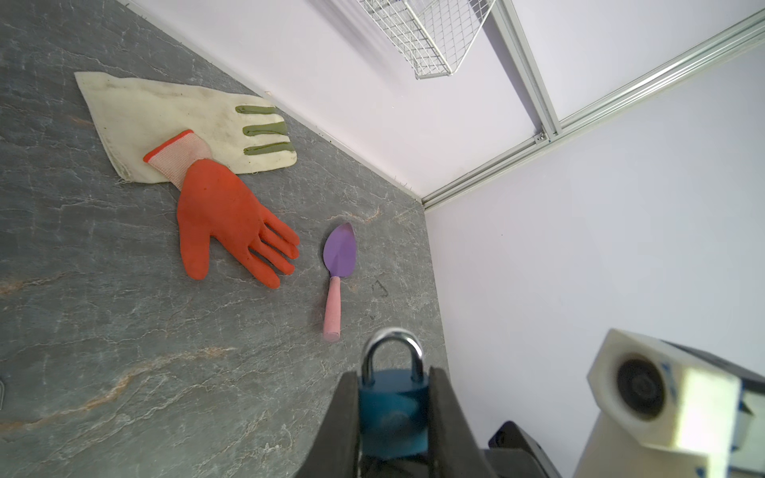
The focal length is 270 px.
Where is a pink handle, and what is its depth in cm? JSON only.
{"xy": [333, 297], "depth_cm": 43.3}
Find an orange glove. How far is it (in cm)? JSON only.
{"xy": [221, 211], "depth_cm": 34.5}
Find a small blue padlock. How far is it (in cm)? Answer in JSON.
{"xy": [391, 390], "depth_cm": 8.0}
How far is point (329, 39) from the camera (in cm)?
46.3
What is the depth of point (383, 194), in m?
0.69
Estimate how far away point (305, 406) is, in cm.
36.4
